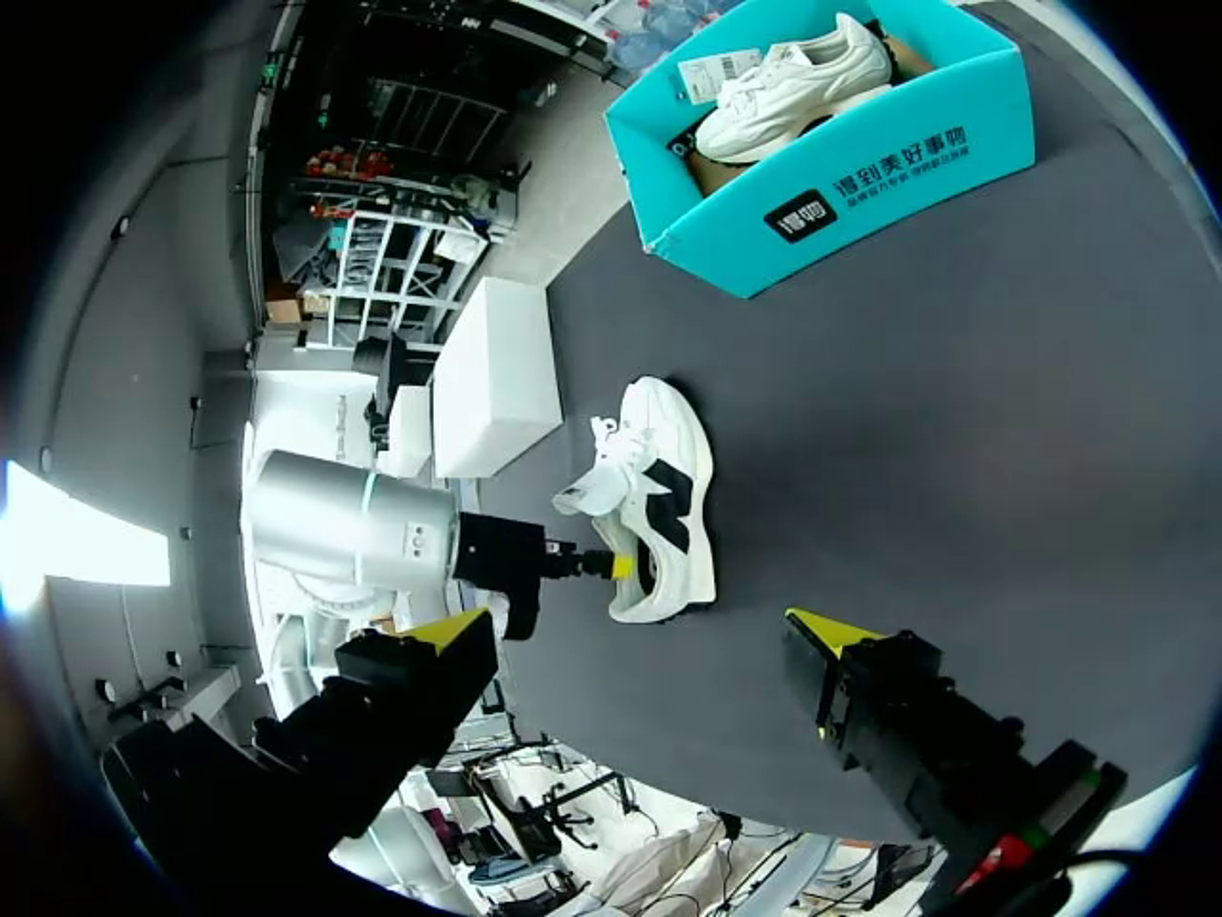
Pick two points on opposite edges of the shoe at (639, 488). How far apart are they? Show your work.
Physical size ≈ 24.5 cm
Edges: (604, 419), (698, 602)
Size in pixels = √((698 - 604)² + (602 - 419)²) = 206 px
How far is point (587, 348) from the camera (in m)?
0.649
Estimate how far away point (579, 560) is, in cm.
37.5
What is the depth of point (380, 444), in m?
3.265
